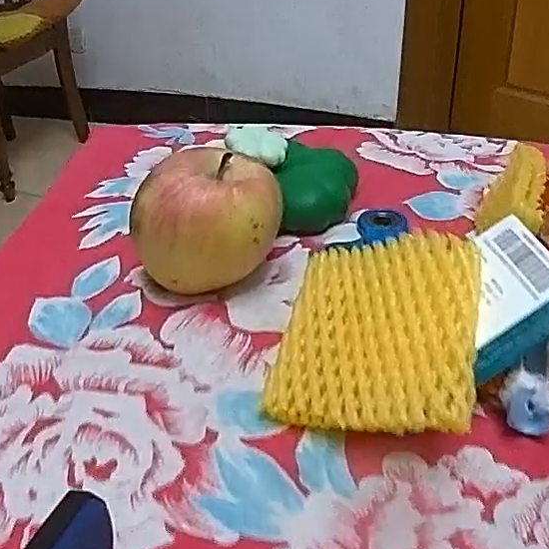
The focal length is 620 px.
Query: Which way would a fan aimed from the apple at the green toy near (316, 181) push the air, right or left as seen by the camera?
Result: Right.
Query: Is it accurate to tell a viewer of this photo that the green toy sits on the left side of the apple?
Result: No.
